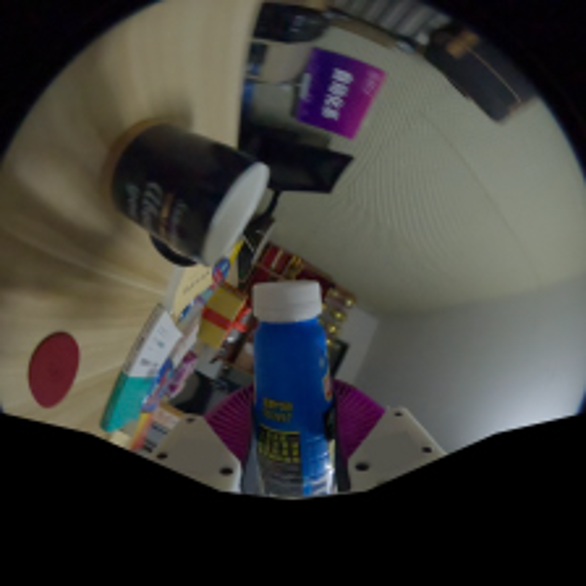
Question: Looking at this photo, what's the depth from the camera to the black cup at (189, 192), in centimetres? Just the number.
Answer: 11.2

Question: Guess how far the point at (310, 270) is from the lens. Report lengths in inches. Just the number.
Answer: 135.7

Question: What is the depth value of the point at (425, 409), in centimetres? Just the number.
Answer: 193.6

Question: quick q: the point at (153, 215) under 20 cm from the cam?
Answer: yes

